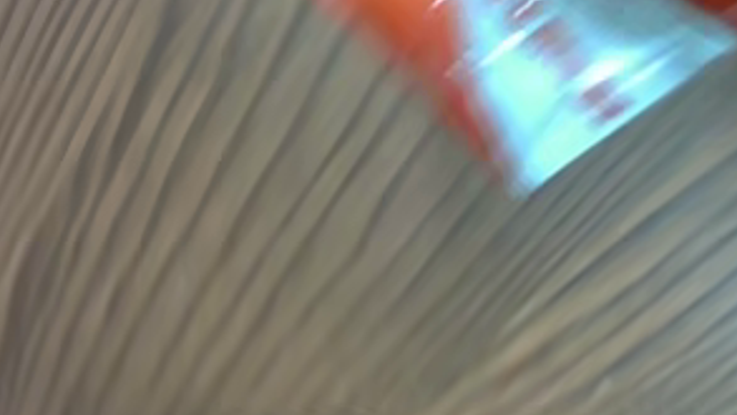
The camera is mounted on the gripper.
Length of the straight line joining the surface at (413, 343) and the surface at (700, 157), in centimeters?
Answer: 10.1 cm
Give the depth of the surface at (700, 157) relative to the camera. Use centimeters.
Answer: 18.6 cm
How far apart, point to point, are the surface at (376, 74) and the surface at (672, 328), in centimeters?
Answer: 10.5 cm
Tell me the distance from the viewpoint to the surface at (184, 247). Use centimeters.
Answer: 24.7 cm
Camera distance of the surface at (376, 74), in centimeters?
Answer: 20.1 cm
